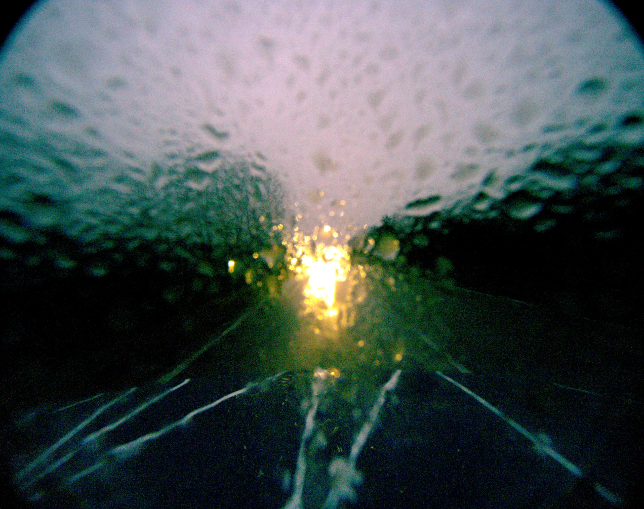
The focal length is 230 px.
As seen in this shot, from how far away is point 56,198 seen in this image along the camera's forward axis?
18290 mm

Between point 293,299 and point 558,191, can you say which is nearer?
point 293,299

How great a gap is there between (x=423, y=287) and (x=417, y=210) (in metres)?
19.6

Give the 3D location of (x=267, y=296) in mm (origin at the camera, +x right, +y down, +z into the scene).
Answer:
(-2331, 1659, 9506)

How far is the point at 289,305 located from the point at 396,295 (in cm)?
420

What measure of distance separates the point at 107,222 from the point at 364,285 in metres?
30.9

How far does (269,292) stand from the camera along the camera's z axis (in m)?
10.4

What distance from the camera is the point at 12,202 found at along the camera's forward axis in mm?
19077

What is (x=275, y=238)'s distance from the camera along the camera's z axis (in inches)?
1556

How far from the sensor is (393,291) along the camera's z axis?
1001 centimetres

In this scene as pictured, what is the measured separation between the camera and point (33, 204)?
18.1 metres

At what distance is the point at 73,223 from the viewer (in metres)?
19.2

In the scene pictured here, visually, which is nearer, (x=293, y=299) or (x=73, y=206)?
(x=293, y=299)

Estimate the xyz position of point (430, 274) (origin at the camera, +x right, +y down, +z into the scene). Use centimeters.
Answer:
(834, 136, 1758)

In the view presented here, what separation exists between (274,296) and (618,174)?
13512 millimetres

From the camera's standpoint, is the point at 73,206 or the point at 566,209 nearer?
the point at 566,209

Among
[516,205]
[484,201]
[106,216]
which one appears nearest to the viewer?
[516,205]

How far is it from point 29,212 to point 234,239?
2628 cm

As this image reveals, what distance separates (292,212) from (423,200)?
935 inches

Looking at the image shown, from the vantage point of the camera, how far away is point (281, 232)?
35998mm

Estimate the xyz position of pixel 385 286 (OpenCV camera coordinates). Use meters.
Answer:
(3.08, 1.49, 11.23)

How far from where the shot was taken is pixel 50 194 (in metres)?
18.6

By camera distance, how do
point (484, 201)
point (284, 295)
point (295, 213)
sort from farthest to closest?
1. point (295, 213)
2. point (484, 201)
3. point (284, 295)
